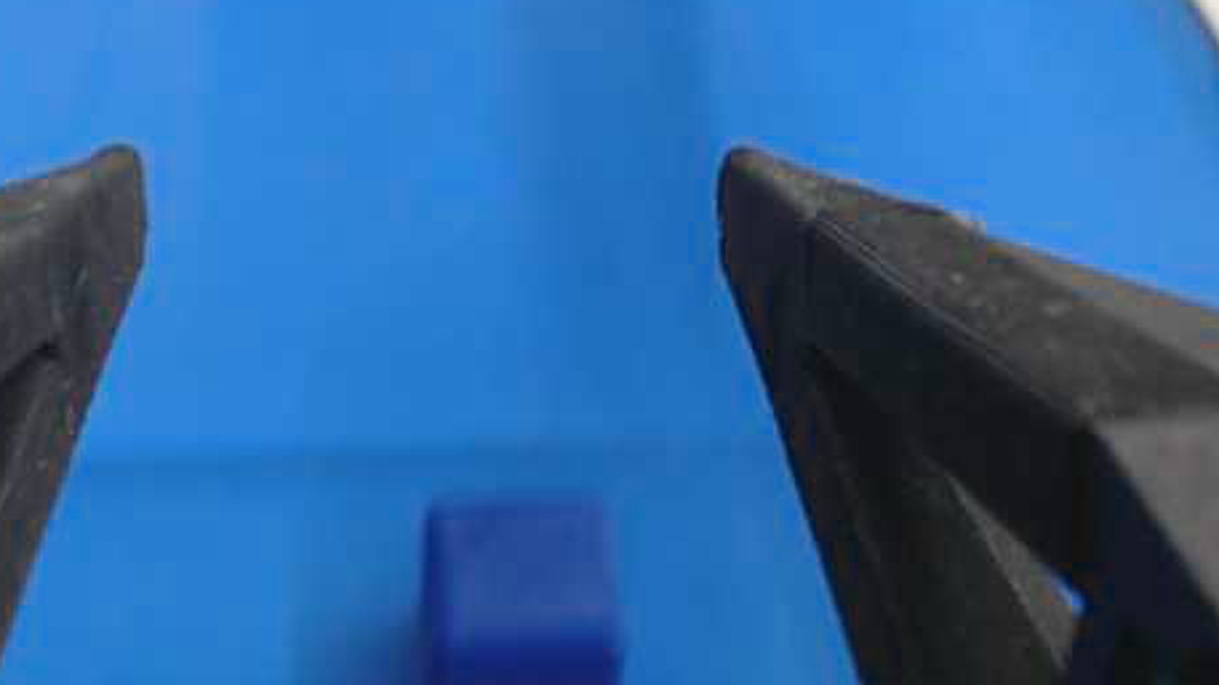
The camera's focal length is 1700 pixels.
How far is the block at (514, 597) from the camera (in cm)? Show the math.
Physical size ≈ 4.0 cm
Opposite edges: (420, 597), (614, 597)
Apparent size = 614 − 420 = 194 px
Distance from the camera = focal length × physical size / apparent size = 1700 × 4.0 / 194 = 35.1 cm
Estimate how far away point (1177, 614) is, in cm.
8.8
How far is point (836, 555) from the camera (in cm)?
13.4
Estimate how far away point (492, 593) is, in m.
0.35
